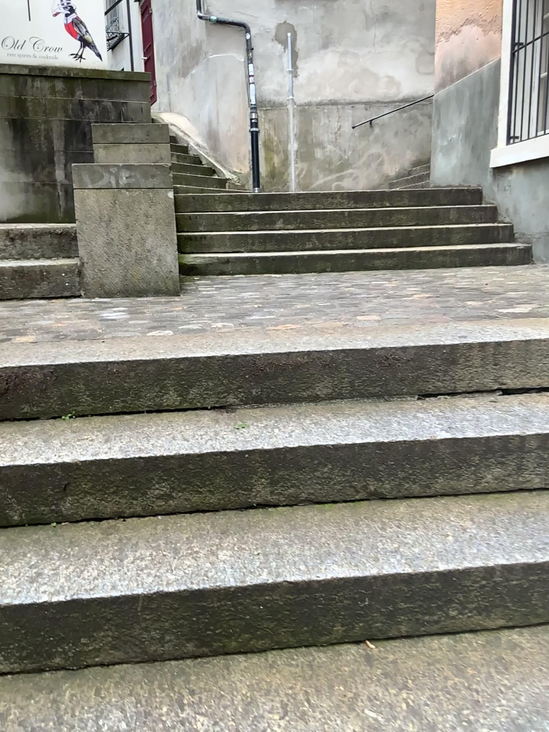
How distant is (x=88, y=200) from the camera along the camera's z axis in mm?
3074

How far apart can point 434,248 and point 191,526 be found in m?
3.59

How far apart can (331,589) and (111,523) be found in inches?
22.7

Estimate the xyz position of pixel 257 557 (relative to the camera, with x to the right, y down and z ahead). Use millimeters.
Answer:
(-35, 438, 1343)

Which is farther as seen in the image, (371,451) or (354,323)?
(354,323)

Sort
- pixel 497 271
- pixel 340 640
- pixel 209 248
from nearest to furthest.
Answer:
pixel 340 640, pixel 497 271, pixel 209 248

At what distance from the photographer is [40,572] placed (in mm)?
1321

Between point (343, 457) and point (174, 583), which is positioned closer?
point (174, 583)

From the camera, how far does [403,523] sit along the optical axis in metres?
1.47

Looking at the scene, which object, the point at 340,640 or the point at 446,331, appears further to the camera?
the point at 446,331

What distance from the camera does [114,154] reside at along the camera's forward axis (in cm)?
331

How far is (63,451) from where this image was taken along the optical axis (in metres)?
1.53

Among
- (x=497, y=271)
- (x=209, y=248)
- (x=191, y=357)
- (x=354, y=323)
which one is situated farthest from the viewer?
(x=209, y=248)

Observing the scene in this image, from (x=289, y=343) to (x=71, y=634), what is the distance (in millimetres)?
968

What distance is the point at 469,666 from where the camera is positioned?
1238 millimetres

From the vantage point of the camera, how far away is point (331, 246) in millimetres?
4738

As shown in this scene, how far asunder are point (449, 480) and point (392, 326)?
0.68 m

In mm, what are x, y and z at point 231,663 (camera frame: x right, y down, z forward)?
(-86, 632, 1266)

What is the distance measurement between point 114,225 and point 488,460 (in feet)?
7.38

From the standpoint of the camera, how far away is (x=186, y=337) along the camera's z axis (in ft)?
6.51

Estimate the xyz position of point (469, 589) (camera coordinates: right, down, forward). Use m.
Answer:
(0.42, 0.50, 1.31)

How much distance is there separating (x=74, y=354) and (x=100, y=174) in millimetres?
1603

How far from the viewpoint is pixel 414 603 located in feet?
4.30
